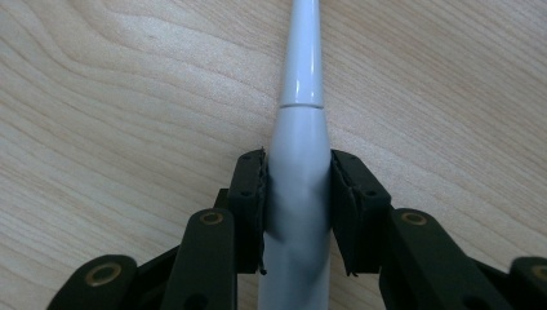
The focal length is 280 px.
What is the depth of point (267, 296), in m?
0.085
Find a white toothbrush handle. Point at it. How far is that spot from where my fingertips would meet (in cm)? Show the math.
Where the fingertips would meet: at (295, 171), depth: about 11.2 cm
White toothbrush handle: at (302, 63), depth: about 8.5 cm
Ahead = object depth - fingertip depth = 8.5 - 11.2 = -2.7 cm
Right of the fingertips: about 0.0 cm
Down from the fingertips: about -3.4 cm
Total distance = sqrt(ahead^2 + right^2 + down^2) = sqrt((-2.7)^2 + 0.0^2 + (-3.4)^2) = 4.3 cm
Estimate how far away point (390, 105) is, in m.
0.112
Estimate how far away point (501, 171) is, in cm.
11.3
